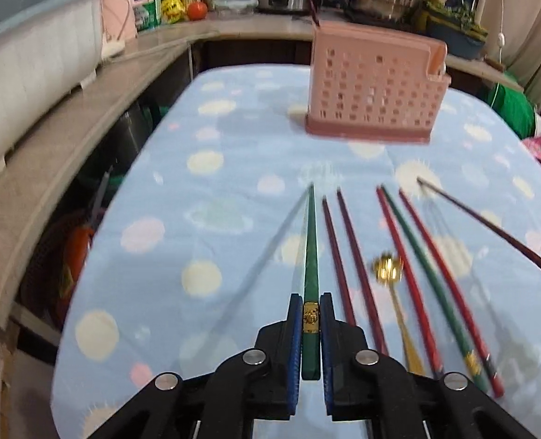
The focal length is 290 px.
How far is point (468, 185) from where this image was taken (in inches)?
12.03

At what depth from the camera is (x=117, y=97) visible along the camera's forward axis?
13.35 inches

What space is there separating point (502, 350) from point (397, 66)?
326mm

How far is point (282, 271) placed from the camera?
9.41 inches

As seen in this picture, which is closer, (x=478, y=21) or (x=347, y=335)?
(x=347, y=335)

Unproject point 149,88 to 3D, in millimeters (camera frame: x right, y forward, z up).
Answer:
(-345, 689, 358)

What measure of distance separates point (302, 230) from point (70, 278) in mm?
367

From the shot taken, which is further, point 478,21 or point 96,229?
point 478,21

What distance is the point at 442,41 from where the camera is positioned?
710 mm

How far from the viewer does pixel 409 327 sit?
0.199 metres

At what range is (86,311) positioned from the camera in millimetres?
213

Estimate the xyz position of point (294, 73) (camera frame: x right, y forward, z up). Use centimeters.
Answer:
(4.0, 52.9, 29.5)

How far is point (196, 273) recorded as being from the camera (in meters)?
0.240

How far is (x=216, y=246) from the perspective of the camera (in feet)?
0.845

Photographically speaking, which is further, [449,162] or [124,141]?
[124,141]

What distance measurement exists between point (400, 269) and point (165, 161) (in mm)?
293

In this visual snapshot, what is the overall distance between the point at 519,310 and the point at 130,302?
366 millimetres

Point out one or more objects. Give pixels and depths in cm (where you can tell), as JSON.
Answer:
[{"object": "pink perforated holder", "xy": [373, 94], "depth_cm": 31.6}, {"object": "green chopstick", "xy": [310, 251]}]
